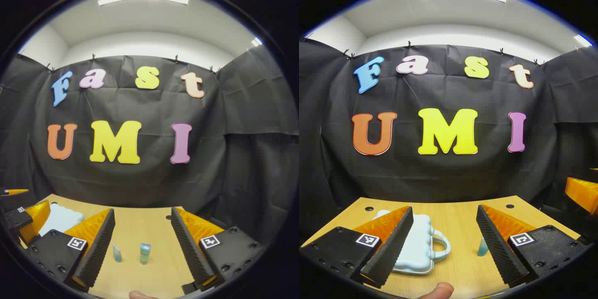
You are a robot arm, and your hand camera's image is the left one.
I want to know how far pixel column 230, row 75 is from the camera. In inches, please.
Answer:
About 35.7 inches
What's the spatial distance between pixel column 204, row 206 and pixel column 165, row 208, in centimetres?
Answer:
About 34.7 centimetres
